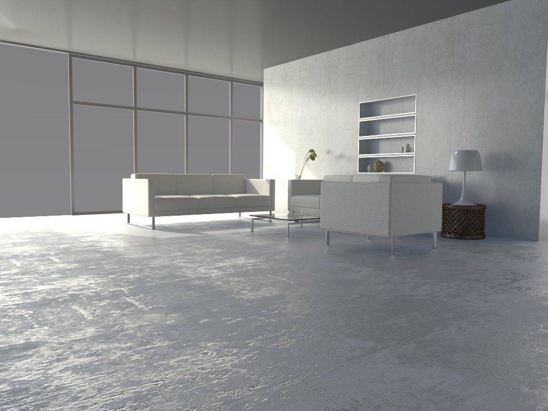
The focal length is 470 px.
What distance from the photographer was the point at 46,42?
6.70 meters

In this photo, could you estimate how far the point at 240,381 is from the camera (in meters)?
1.48

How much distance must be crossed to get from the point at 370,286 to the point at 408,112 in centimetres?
404

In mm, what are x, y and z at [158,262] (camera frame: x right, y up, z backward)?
(-851, -418, -3484)

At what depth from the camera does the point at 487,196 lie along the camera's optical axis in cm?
523

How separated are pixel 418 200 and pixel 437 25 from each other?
2745 mm

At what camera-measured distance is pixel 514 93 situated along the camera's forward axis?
498 centimetres

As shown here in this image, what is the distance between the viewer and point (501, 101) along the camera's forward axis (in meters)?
5.09

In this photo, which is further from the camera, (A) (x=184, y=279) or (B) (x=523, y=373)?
(A) (x=184, y=279)

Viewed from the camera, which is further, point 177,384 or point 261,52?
point 261,52

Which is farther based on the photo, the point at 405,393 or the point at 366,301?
the point at 366,301

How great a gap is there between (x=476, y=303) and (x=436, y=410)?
1259 mm

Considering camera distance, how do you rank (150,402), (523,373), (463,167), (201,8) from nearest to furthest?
1. (150,402)
2. (523,373)
3. (463,167)
4. (201,8)

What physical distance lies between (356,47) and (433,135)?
1800 millimetres

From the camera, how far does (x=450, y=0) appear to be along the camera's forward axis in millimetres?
4988

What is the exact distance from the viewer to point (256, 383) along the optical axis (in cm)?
147

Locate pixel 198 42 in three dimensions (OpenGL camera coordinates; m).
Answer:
(-1.06, 2.29, -6.66)

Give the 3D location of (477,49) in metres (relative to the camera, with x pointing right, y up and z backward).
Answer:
(2.26, 1.73, -5.27)

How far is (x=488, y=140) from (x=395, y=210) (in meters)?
2.08

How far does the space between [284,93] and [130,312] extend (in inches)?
243

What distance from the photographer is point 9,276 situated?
2956 millimetres

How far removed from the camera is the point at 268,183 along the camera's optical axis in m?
6.61

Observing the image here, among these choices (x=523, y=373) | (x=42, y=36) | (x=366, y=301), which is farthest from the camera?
(x=42, y=36)
